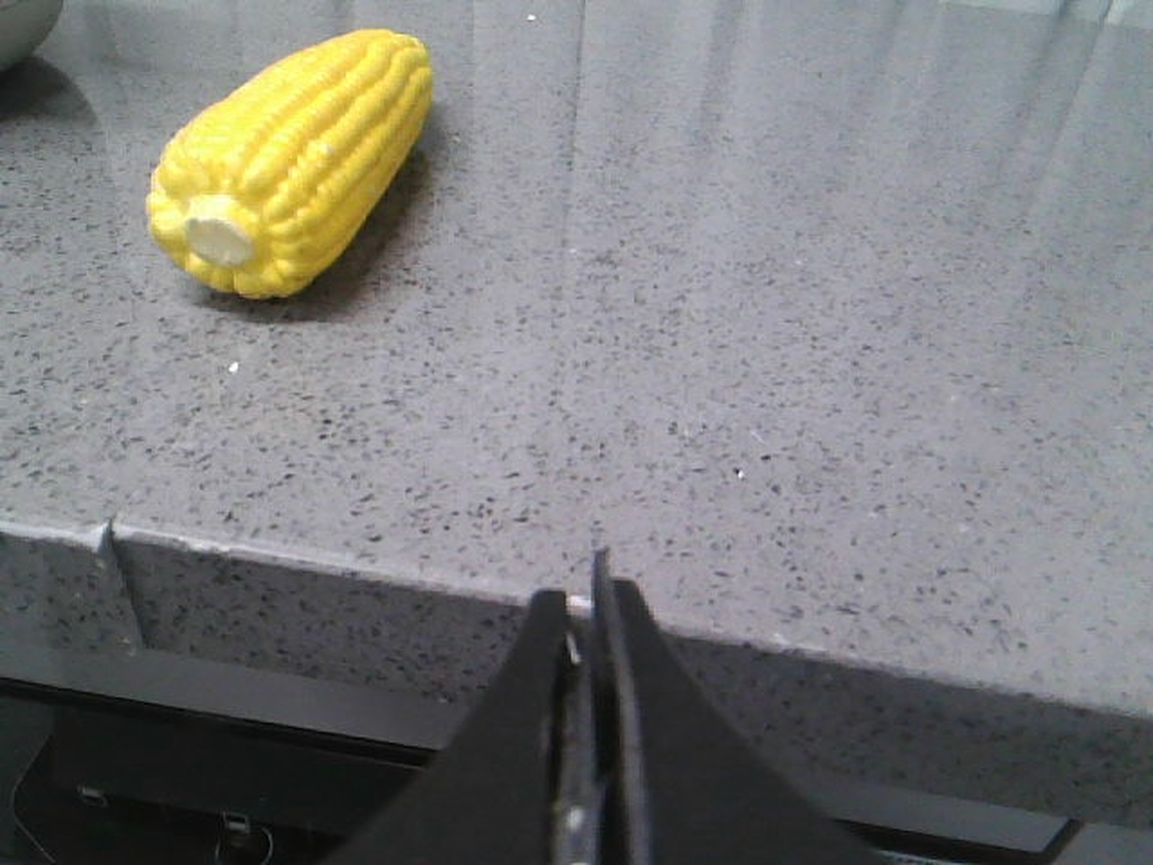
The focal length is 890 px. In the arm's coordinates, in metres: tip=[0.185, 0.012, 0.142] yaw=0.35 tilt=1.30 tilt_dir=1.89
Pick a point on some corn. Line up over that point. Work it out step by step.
Corn: at (274, 179)
Spot straight below the gripper: (576, 827)
Gap right in the picture ~ -0.079 m
Gap up in the picture ~ 0.144 m
Picture right, in the arm's axes = (cos(yaw), sin(yaw)) = (cos(0.35), sin(0.35)) = (0.939, 0.343)
Picture up, in the arm's axes = (-sin(yaw), cos(yaw)) = (-0.343, 0.939)
Move = gap right * picture right + gap up * picture up = -0.079 * (0.939, 0.343) + 0.144 * (-0.343, 0.939) = (-0.124, 0.108) m
New position = tip + move = (0.185, 0.012) + (-0.124, 0.108) = (0.061, 0.120) m
Length of the move = sqrt((-0.124)**2 + 0.108**2) = 0.164 m
Lined up before the move (within 0.02 m)? 0.164 >= 0.02, so no
